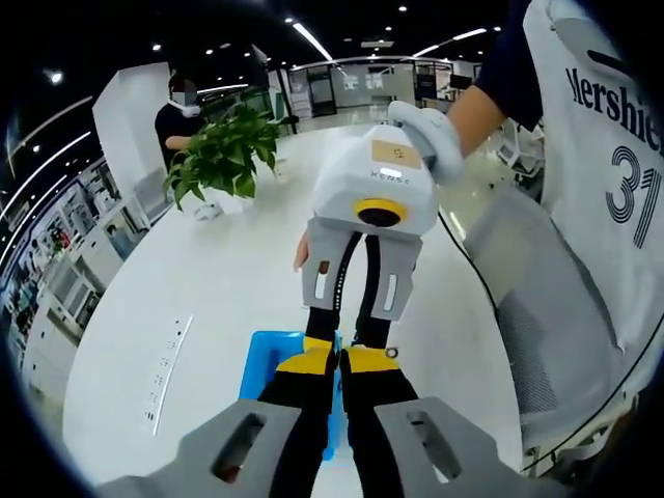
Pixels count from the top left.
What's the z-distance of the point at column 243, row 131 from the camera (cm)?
52.3 cm
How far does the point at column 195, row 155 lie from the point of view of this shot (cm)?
49.1 cm
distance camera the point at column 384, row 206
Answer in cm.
10.5 cm
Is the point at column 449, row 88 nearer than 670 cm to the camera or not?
yes
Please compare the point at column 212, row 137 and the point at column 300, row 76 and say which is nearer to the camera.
the point at column 212, row 137
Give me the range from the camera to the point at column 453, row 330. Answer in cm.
28.7 cm
